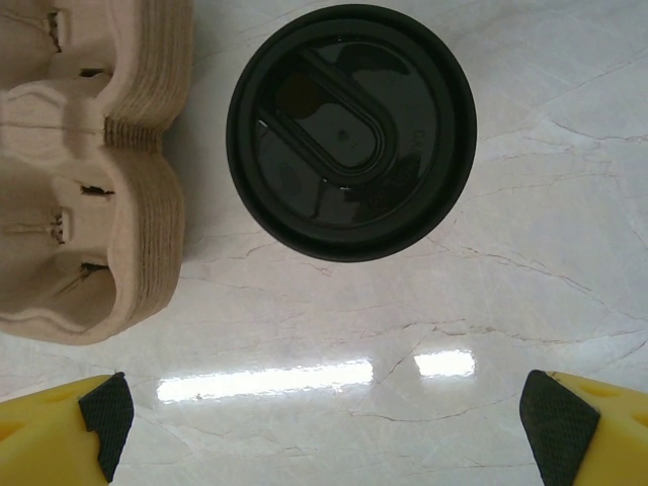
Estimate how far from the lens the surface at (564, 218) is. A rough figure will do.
0.23 m.
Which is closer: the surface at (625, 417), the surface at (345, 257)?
The surface at (625, 417).
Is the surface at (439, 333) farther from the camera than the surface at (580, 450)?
Yes.
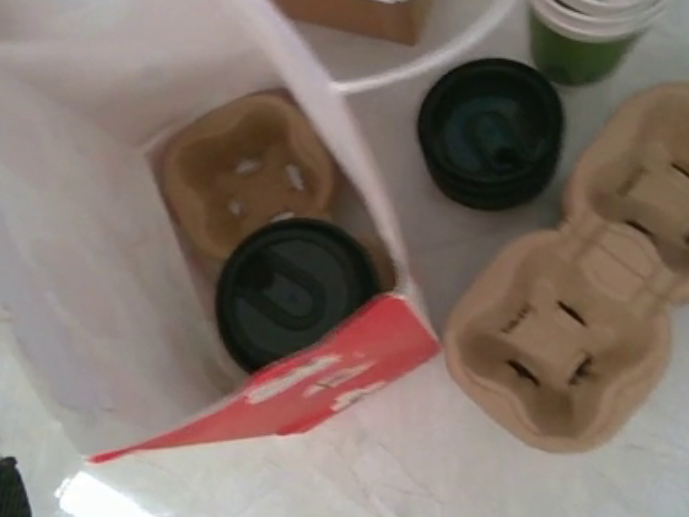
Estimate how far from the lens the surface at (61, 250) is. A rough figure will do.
0.34 m.
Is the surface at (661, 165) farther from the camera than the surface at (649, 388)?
Yes.
